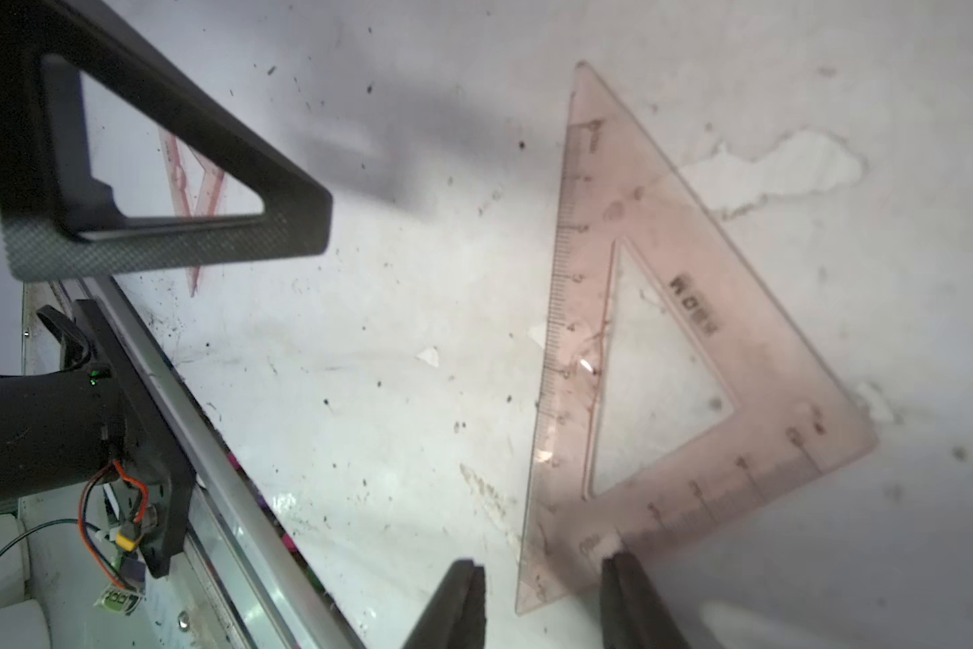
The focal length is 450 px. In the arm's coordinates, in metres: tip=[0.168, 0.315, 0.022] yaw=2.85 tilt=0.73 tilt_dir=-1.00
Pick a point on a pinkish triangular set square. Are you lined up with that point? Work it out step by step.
Pinkish triangular set square: pixel (707, 306)
Spot straight below the gripper: (573, 556)
Gap right in the picture ≈ 0.030 m
Gap up in the picture ≈ 0.054 m
Picture right, in the arm's axes = (cos(yaw), sin(yaw)) = (cos(2.85), sin(2.85)) = (-0.958, 0.287)
Picture up, in the arm's axes = (-sin(yaw), cos(yaw)) = (-0.287, -0.958)
Move = gap right * picture right + gap up * picture up = 0.030 * (-0.958, 0.287) + 0.054 * (-0.287, -0.958) = (-0.044, -0.043) m
New position = tip + move = (0.168, 0.315) + (-0.044, -0.043) = (0.124, 0.272) m
Length of the move = sqrt((-0.044)^2 + (-0.043)^2) = 0.062 m
Lined up (within 0.02 m)? 0.062 >= 0.02, so no
